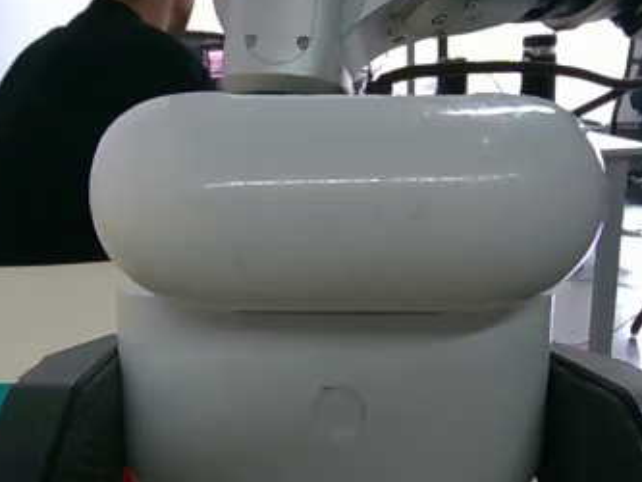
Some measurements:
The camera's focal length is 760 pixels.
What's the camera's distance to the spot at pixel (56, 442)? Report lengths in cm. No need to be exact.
Approx. 7 cm.

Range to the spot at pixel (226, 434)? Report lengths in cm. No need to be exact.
Approx. 8 cm.

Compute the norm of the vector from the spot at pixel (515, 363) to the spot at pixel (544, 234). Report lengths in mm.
Approx. 16 mm.

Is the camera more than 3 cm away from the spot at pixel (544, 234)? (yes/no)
Yes.

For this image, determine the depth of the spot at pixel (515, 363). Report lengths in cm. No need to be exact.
Approx. 8 cm.

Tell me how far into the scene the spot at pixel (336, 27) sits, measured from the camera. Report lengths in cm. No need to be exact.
Approx. 28 cm.

